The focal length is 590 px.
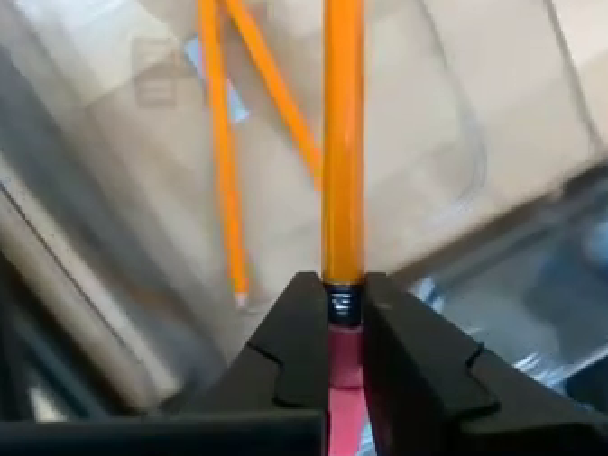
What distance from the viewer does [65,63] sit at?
237mm

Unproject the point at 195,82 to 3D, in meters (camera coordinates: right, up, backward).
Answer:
(-0.046, 0.062, -0.246)

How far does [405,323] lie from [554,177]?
23.4 cm

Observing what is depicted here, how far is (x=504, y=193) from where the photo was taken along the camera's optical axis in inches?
11.28

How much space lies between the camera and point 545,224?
29.6 centimetres

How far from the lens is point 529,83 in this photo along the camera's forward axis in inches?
10.48

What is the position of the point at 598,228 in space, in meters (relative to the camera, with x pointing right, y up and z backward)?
(0.149, 0.000, -0.300)

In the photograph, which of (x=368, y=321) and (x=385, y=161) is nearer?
(x=368, y=321)

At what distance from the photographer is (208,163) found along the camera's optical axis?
260mm

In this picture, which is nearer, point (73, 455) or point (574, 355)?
point (73, 455)

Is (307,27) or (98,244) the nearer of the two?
(307,27)

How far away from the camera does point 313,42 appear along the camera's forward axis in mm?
246

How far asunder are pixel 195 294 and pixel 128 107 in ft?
0.309

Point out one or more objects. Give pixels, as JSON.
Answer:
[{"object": "orange pencil", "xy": [341, 72]}]

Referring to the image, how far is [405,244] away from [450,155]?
0.157 feet

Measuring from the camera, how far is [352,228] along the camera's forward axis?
10.0 centimetres

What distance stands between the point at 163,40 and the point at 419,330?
0.197 m

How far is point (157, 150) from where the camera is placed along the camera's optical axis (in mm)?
255
